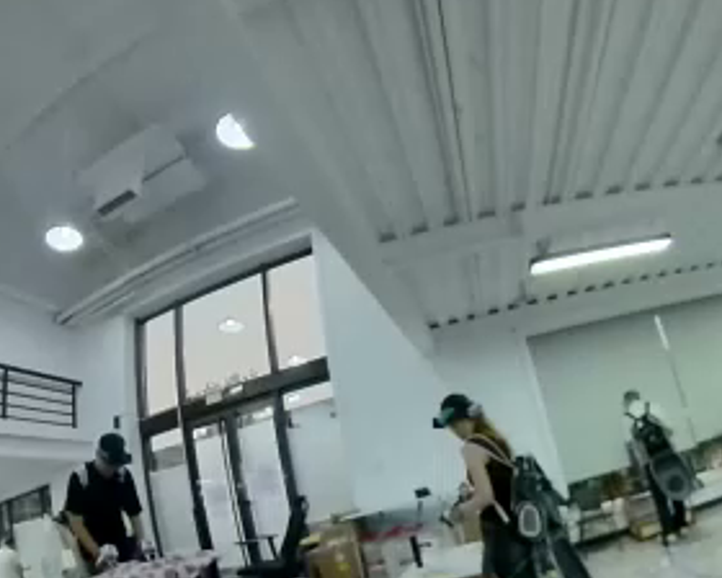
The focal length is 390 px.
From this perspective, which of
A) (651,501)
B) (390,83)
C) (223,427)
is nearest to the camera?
(390,83)

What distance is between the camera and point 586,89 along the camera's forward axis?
71.24 inches

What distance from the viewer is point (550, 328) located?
421.0cm

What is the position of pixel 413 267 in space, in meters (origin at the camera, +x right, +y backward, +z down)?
(0.417, -3.234, -0.185)

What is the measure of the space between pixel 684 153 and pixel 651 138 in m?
0.412

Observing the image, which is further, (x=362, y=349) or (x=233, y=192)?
(x=233, y=192)

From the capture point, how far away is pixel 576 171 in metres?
2.409

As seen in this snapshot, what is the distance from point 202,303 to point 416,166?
4959mm

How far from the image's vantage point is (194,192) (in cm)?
600.9

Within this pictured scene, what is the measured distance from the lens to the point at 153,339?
639.5cm

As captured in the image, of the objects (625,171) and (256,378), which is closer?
(625,171)

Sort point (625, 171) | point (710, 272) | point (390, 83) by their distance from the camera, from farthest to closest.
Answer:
point (710, 272), point (625, 171), point (390, 83)

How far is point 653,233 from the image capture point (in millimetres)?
2950

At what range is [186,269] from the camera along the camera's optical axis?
6.130 meters

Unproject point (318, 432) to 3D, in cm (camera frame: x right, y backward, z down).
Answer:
(-60.6, -486.6, 177.2)

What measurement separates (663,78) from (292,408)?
5.053 m

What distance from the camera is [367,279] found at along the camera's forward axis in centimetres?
290.9

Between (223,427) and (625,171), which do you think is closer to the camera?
(625,171)

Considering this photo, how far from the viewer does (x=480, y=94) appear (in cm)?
188.2

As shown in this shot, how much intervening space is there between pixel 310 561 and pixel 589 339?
4035 millimetres

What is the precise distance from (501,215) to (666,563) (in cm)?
311.5

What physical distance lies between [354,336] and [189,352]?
2788mm

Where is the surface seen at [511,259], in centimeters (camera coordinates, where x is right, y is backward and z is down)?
(131.1, -337.5, -31.2)
